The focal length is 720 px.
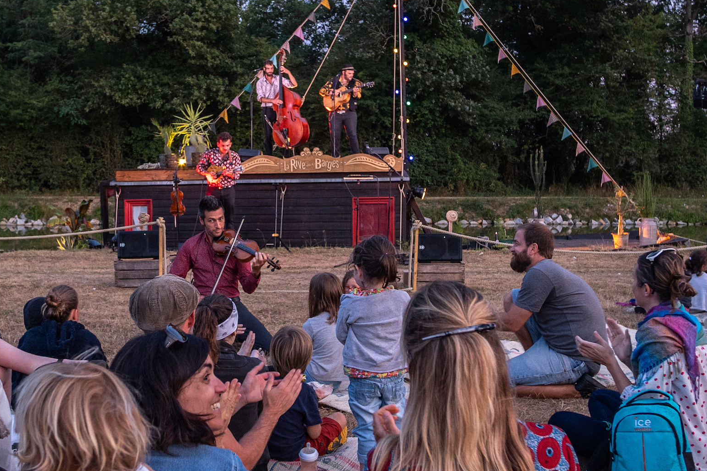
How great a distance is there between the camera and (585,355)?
3324mm

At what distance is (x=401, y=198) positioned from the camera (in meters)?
12.1

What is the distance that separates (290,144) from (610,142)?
1392 centimetres

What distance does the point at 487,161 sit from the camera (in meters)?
24.4

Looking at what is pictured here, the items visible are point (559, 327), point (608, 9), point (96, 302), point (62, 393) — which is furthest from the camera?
point (608, 9)

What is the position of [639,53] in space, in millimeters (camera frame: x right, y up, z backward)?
(9036, 5788, -23285)

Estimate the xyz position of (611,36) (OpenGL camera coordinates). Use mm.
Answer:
(8202, 6365, -23308)

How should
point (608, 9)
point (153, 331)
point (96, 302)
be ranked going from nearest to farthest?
point (153, 331) → point (96, 302) → point (608, 9)

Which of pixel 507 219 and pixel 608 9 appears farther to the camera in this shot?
pixel 608 9

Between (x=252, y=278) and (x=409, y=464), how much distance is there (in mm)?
3546

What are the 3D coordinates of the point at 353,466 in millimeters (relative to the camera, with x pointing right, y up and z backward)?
(-6, -1178, -3682)

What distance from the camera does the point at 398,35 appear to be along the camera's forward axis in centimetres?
1403

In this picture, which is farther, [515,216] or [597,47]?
[597,47]

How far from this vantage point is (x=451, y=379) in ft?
5.20

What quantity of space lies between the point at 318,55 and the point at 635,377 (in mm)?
24136

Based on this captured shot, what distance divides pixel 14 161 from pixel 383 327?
22.5 m

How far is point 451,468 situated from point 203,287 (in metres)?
3.72

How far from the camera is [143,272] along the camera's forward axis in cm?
878

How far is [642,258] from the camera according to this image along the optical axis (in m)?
3.46

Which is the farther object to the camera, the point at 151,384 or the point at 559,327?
the point at 559,327

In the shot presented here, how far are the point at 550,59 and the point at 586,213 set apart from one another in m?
7.09

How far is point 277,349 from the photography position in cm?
354

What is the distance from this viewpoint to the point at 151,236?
345 inches
